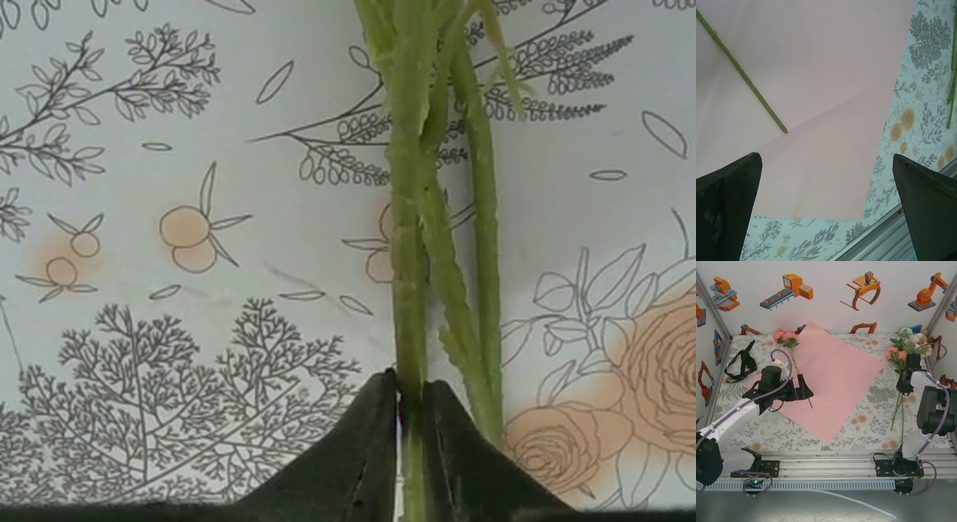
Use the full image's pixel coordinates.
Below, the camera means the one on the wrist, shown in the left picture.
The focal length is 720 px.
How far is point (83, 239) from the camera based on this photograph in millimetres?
163

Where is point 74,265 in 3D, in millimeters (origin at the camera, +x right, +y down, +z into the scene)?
(-60, 1, 165)

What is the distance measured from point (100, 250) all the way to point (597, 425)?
120mm

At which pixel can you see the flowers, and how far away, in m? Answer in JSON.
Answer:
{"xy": [415, 212], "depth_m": 0.140}

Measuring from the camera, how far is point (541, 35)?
139 mm

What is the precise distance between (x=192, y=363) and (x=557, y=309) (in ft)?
0.277

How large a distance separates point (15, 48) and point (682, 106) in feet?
0.435

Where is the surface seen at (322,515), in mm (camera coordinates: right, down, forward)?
(-3, 28, 78)

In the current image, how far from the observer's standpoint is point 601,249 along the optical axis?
0.497 ft

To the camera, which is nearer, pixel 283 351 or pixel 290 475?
pixel 290 475

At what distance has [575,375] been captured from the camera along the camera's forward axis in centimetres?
16.2

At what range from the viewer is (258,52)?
146 mm

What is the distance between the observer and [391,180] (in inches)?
5.38

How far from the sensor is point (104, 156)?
156 mm

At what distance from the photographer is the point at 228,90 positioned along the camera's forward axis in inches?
5.86

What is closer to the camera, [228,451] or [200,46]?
[200,46]

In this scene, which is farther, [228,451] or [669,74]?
[228,451]
